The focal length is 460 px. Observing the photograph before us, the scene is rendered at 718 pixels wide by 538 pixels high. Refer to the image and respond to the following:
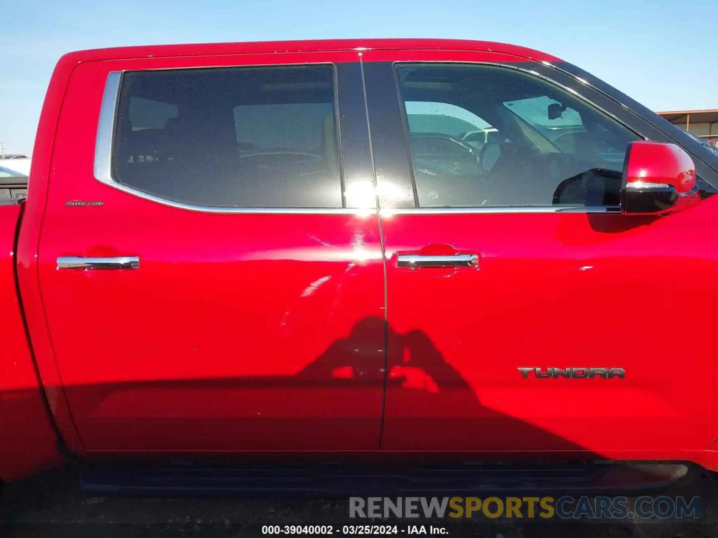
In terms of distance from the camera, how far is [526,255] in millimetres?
1491

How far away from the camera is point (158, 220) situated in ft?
5.07

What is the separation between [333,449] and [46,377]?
1018 mm

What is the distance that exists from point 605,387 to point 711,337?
1.21 feet

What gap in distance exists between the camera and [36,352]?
155 centimetres

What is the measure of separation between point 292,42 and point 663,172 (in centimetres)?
135

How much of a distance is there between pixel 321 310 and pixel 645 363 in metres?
1.08

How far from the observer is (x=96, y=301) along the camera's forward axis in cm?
150

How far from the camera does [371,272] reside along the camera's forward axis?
1.48 meters

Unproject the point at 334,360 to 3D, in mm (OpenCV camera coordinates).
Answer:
(-83, 304, 1535)

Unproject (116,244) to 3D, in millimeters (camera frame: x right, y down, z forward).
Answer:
(-790, -79, 1502)

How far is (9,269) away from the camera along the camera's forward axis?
4.92 ft

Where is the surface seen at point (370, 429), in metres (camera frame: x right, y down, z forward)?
(0.04, 0.56, 1.62)

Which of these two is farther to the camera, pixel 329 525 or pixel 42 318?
pixel 329 525

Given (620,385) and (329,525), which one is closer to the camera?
(620,385)

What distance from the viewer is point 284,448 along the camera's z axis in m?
1.67

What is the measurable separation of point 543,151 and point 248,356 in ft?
4.33

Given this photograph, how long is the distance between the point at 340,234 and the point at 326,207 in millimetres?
115

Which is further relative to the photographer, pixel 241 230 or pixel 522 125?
pixel 522 125

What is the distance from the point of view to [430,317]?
58.9 inches

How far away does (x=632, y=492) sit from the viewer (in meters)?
1.64
